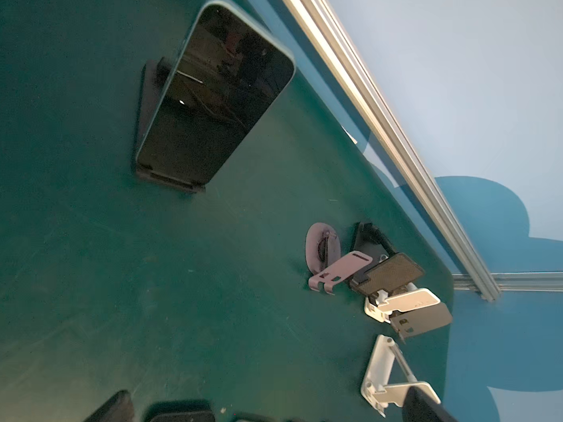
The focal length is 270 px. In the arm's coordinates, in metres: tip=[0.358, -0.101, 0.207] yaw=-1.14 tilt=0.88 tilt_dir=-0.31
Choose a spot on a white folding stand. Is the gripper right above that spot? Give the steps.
White folding stand: at (381, 393)
Where the gripper would land: (129, 331)
Gap right in the image ≈ 0.372 m
Gap up in the image ≈ -0.124 m
Image right, in the arm's axes = (cos(yaw), sin(yaw)) = (cos(-1.14), sin(-1.14)) = (0.418, -0.909)
Image up, in the arm's axes = (-sin(yaw), cos(yaw)) = (0.909, 0.418)
Move = gap right · image right + gap up · image up = 0.372 · (0.418, -0.909) + (-0.124) · (0.909, 0.418) = (0.043, -0.390) m
Target = tip + move = (0.358, -0.101) + (0.043, -0.390) = (0.401, -0.491) m
Length of the move = √(0.043² + (-0.390)²) = 0.392 m
Lined up (within 0.02 m)? 0.392 ≥ 0.02, so no
